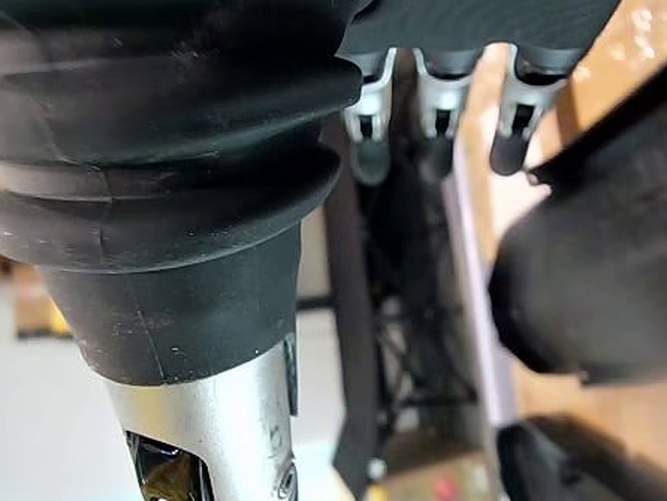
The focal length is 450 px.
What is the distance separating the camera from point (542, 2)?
81 mm

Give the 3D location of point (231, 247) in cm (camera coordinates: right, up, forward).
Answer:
(-1.3, 0.0, 6.2)

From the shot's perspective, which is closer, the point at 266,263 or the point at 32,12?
the point at 32,12

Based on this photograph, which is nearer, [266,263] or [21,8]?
[21,8]

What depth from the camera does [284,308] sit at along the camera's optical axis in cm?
8.0

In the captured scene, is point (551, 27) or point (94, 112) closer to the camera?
point (94, 112)

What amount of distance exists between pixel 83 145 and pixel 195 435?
0.165 feet

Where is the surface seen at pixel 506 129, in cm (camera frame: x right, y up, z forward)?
(6.0, 4.2, 15.1)

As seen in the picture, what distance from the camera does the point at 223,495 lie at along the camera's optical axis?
0.08m

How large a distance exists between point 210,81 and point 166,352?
4.2 cm

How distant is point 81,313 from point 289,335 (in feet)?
0.11

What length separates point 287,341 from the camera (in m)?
0.09

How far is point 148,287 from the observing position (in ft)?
0.21

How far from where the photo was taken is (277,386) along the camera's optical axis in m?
0.09

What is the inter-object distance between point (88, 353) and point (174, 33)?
0.05 metres

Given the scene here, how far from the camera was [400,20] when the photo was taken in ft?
0.28

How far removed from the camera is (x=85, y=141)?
0.05m

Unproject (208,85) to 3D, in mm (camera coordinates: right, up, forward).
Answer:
(-13, 18, 51)

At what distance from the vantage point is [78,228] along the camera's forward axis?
58 millimetres

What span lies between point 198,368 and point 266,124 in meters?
0.04
